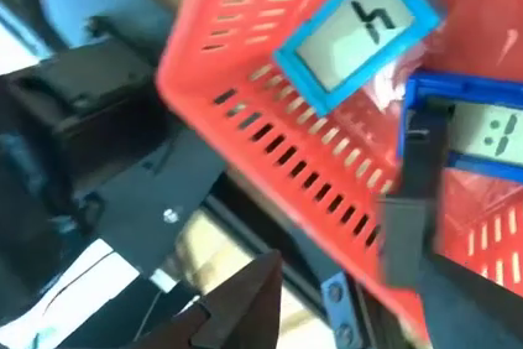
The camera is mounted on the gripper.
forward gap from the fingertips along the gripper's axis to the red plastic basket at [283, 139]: 0.075 metres
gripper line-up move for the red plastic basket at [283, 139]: Left: 0.021 metres; up: 0.022 metres
